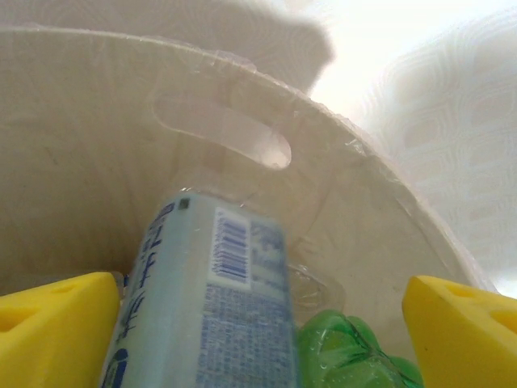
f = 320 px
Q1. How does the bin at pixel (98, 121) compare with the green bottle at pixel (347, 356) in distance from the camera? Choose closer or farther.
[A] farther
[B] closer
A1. [A] farther

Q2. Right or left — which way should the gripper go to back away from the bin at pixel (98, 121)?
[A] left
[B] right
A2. [B] right

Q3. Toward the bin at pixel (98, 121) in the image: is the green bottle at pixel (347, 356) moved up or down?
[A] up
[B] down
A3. [A] up

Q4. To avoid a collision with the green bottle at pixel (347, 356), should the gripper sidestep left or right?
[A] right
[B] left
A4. [B] left

